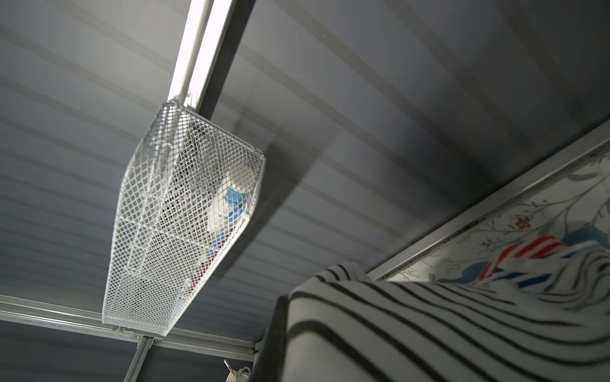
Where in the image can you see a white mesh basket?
[185,214]

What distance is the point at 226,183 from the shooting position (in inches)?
8.77

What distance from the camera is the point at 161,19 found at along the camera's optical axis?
209mm

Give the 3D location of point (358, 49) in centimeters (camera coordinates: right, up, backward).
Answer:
(6.7, 13.8, -22.8)

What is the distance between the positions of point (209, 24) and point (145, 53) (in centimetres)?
8.6

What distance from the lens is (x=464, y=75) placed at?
0.240m

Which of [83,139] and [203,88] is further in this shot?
[83,139]

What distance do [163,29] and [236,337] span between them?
901mm

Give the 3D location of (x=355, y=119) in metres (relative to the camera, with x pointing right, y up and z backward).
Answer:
(0.077, 0.081, -0.276)

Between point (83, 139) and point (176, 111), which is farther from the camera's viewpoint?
point (83, 139)

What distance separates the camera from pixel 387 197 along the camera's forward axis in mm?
354

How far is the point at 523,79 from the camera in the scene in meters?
0.239

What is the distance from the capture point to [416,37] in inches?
8.68

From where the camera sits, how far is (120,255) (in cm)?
23.8

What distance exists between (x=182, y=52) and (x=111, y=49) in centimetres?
8.7

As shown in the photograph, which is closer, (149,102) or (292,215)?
(149,102)

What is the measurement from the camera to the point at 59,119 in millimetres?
268

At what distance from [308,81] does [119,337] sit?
0.893m
